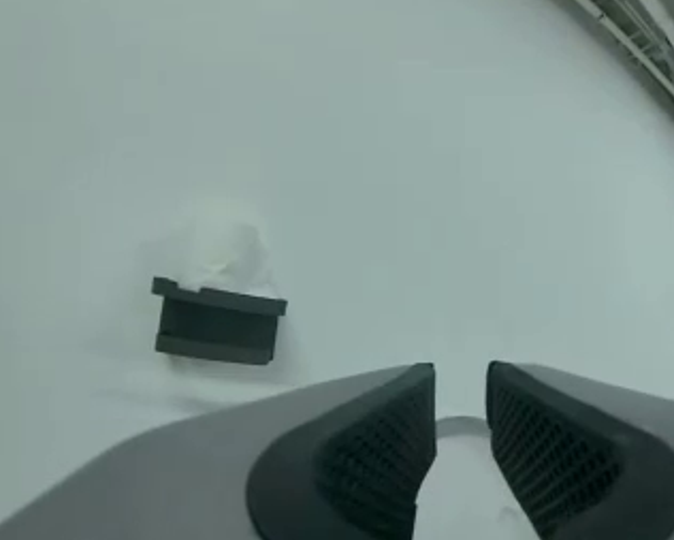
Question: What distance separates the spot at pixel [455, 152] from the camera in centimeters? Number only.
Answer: 65.3

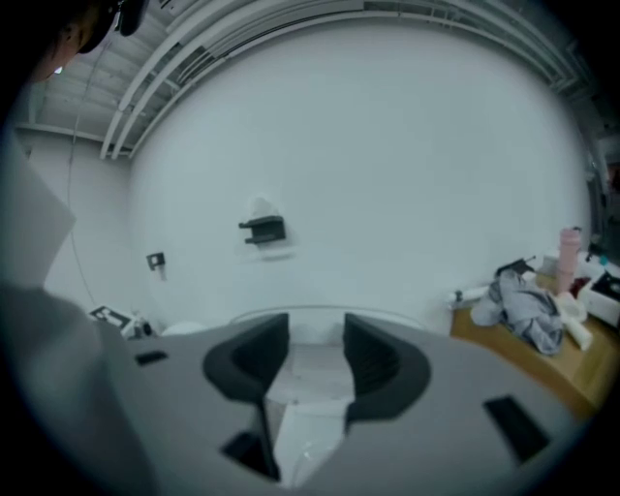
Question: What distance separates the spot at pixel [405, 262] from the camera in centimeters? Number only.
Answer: 52.5

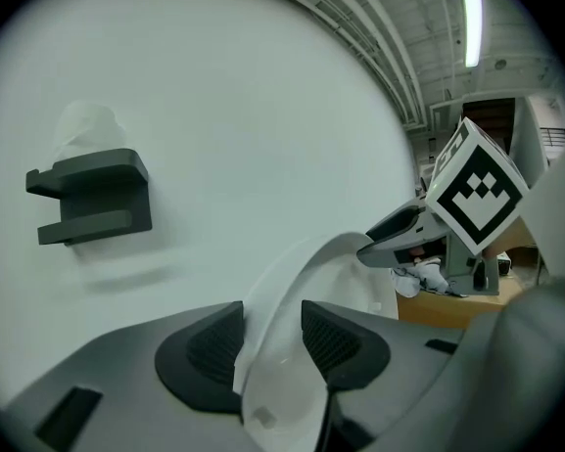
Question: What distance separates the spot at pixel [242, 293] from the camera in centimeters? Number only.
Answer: 29.1

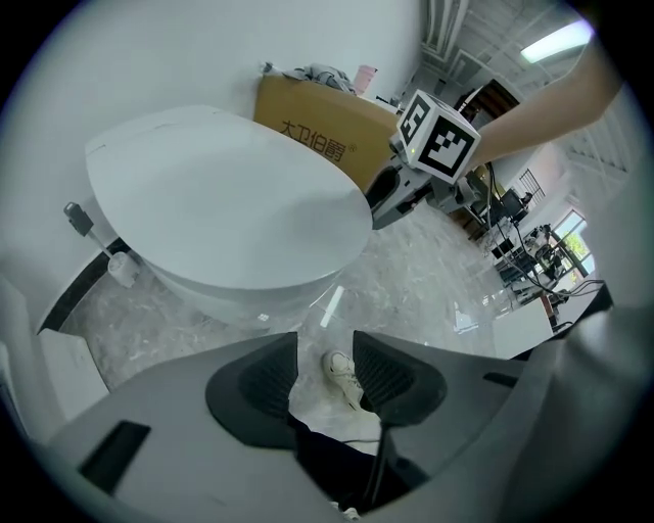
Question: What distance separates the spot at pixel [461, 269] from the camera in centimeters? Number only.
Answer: 133.6

